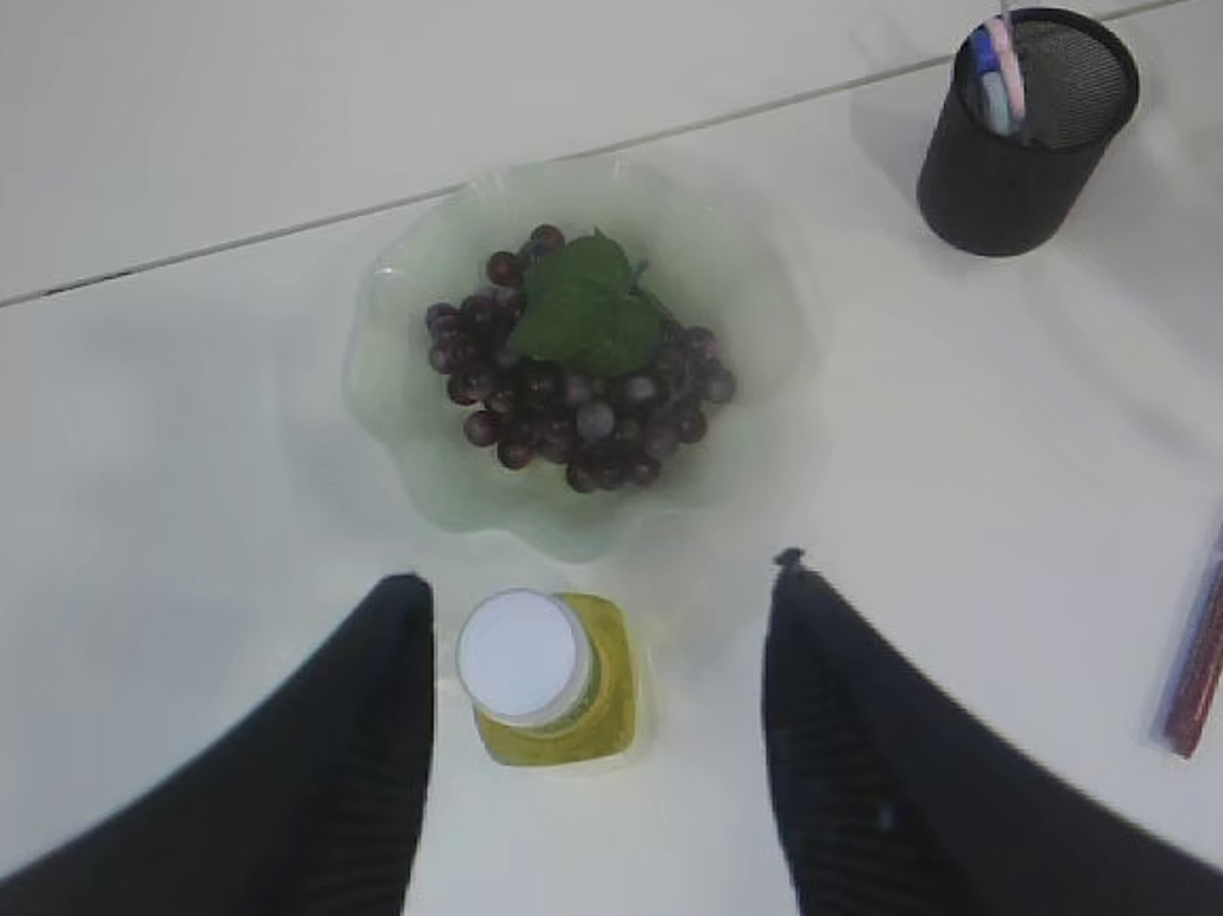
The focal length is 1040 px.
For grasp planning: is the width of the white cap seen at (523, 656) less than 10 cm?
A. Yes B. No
A
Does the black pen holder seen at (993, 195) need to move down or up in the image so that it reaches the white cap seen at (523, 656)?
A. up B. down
B
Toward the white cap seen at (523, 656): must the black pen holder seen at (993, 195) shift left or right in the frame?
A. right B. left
B
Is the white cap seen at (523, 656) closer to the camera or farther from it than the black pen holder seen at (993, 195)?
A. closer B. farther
A
